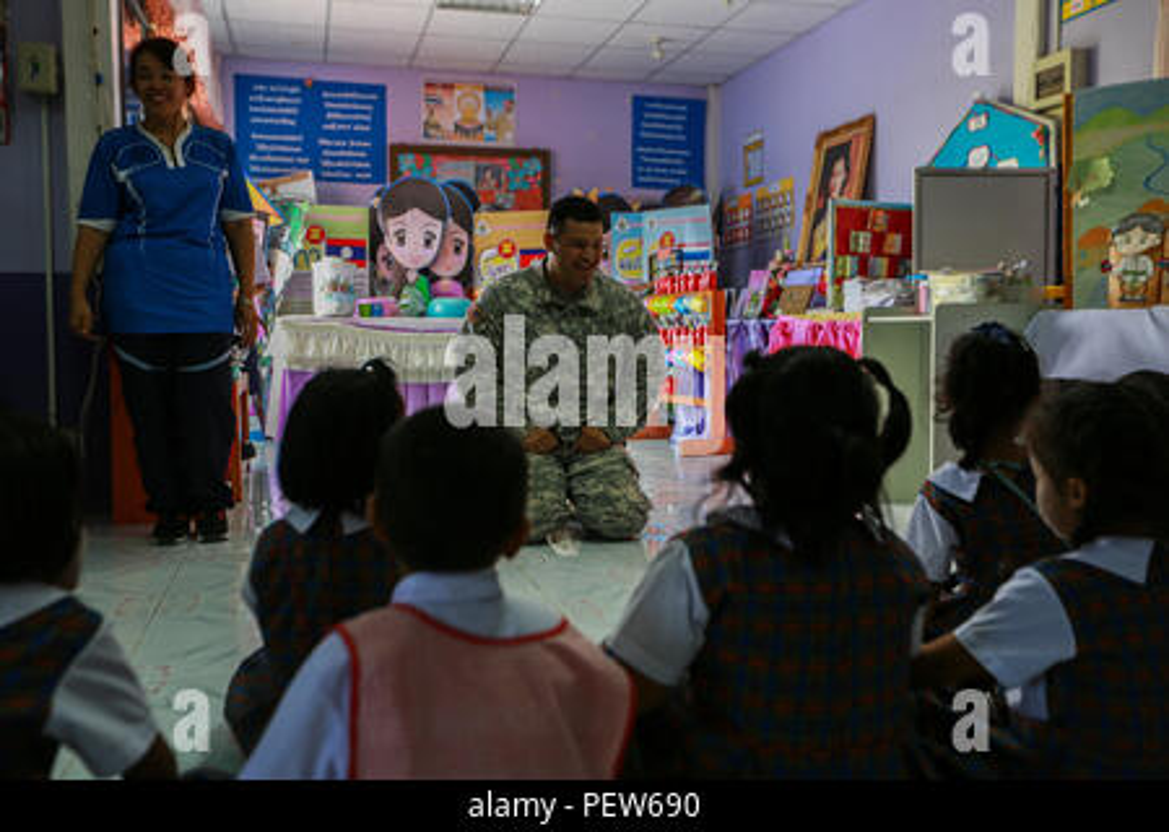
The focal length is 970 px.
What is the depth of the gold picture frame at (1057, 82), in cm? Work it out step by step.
Edges: (1060, 49), (1059, 104)
Real span ≈ 21.4 cm
Span in the image = √((1060 - 1059)² + (104 - 49)²) = 55 px
Depth = focal length · real span / span in the image = 970 · 21.4 / 55 = 377.4 cm
